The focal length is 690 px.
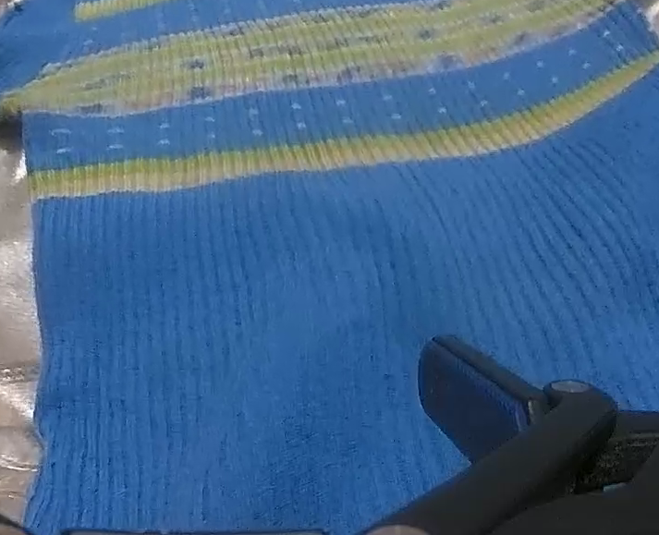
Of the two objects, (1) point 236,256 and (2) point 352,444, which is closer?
(2) point 352,444

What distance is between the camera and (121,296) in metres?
0.262

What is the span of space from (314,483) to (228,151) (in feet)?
0.543

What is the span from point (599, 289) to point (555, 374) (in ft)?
0.126

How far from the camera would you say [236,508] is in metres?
0.193

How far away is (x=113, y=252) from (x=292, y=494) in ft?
0.414

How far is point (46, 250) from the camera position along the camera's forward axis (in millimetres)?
260

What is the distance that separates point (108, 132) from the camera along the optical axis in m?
0.317

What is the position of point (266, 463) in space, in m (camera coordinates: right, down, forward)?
(-0.017, 0.058, 0.199)

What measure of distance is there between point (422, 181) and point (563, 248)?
2.64 inches

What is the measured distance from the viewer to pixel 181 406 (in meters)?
0.235

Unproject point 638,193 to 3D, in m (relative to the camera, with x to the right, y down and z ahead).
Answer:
(0.126, -0.026, 0.260)

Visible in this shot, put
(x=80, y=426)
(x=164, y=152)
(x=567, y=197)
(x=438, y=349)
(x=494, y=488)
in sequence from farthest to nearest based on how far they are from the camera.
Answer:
(x=164, y=152) → (x=567, y=197) → (x=80, y=426) → (x=438, y=349) → (x=494, y=488)

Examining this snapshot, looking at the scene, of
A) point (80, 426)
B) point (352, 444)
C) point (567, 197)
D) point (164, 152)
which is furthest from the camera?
point (164, 152)

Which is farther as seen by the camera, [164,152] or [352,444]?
[164,152]

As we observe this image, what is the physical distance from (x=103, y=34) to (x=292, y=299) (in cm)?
22.4

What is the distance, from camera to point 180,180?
11.64 inches

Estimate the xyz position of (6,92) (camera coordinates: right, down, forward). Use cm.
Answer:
(-16.7, -9.0, 32.3)

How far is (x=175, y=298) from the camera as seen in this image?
26.2 cm

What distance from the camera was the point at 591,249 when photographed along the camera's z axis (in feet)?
0.822

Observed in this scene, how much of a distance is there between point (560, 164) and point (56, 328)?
22.1 centimetres

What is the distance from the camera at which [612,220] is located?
0.256m

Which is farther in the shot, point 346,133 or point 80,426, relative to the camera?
point 346,133
